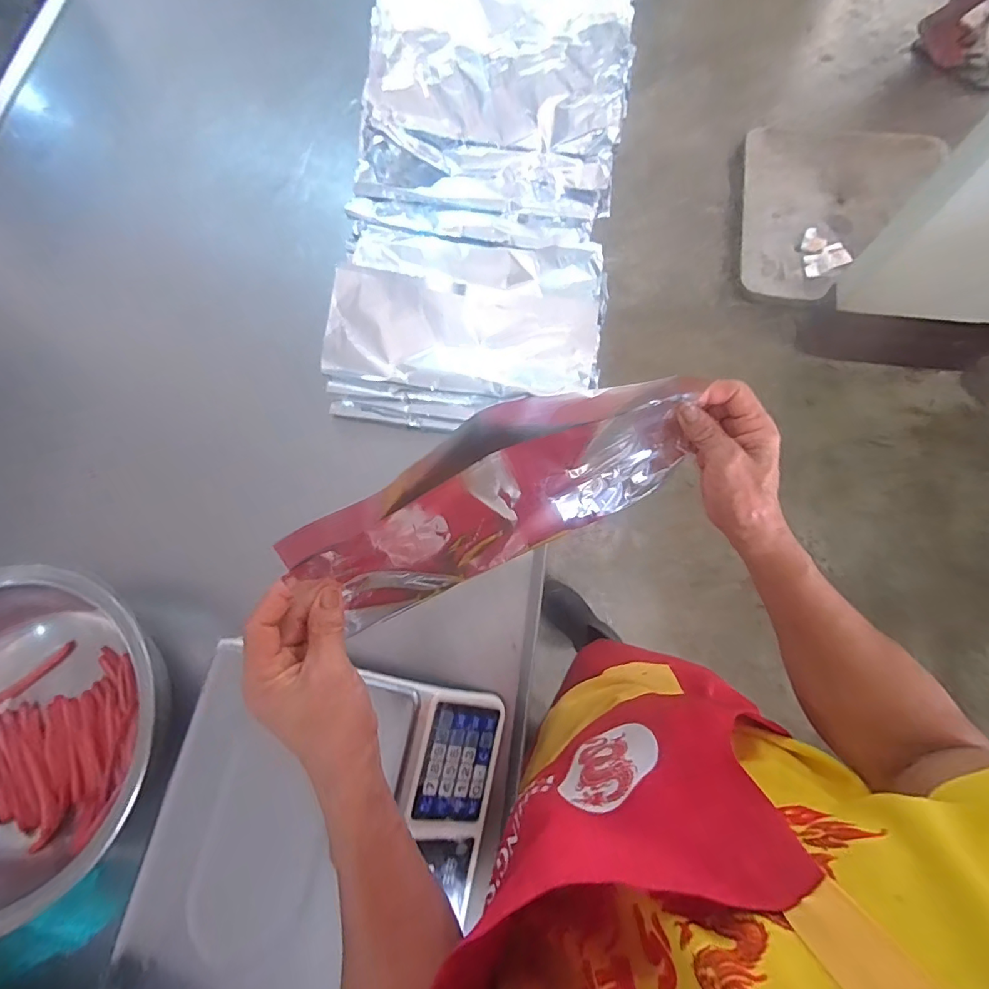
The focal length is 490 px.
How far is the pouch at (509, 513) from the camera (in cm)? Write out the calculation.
Edge pixels: (290, 576), (700, 384)
True size ≈ 38.2 cm
Size in the image = √((700 - 290)² + (576 - 384)²) = 453 px
Depth = focal length · true size / size in the image = 490 · 38.2 / 453 = 41.3 cm
